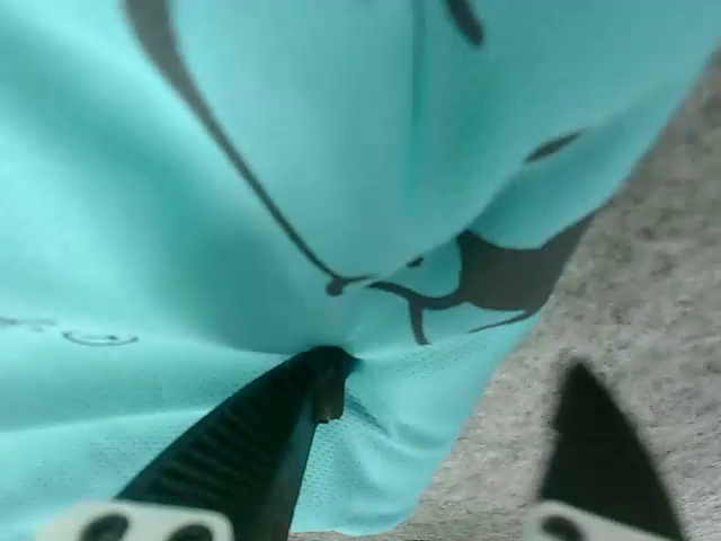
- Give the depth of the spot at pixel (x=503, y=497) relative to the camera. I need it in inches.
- 7.9 in
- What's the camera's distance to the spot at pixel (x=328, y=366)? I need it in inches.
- 4.6 in
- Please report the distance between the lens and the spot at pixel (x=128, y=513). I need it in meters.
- 0.072 m
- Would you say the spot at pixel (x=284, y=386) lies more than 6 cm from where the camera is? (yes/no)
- yes
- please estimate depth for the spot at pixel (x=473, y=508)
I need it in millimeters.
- 209 mm
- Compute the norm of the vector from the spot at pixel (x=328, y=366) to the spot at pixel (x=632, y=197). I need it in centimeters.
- 7.2 cm
